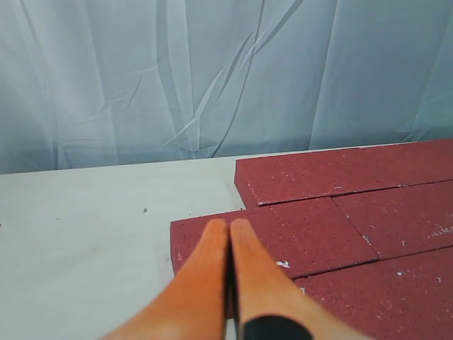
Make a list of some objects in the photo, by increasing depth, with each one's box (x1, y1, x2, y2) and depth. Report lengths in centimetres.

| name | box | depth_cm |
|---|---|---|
| red brick | [296, 248, 453, 339] | 37.4 |
| red brick | [171, 198, 378, 278] | 44.4 |
| red brick | [334, 181, 453, 259] | 47.5 |
| red brick | [235, 139, 453, 208] | 53.8 |
| white plastic sheet | [0, 0, 453, 173] | 58.5 |

